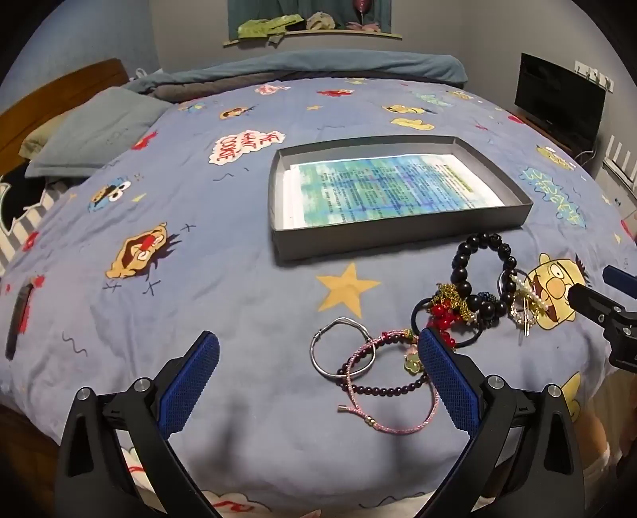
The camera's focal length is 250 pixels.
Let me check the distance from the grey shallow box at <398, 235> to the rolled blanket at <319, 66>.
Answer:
Straight line: 45.3 inches.
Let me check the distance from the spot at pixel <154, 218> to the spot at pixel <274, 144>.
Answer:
Straight line: 9.7 inches.
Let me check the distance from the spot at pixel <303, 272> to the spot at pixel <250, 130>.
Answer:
Straight line: 16.7 inches.
